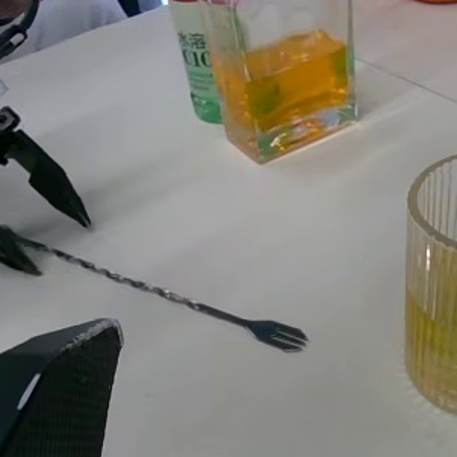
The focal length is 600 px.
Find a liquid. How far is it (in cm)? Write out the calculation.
Location: (291, 94)
Edges: (226, 114), (352, 75)
Apparent span = √((352 - 226)² + (114 - 75)²) = 132 px
Physical span ≈ 9.5 cm
Distance from the camera = focal length × physical span / apparent span = 600 × 9.5 / 132 = 43.2 cm
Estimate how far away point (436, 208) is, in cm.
24.1
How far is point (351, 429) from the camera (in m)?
0.262
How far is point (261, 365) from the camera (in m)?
0.294
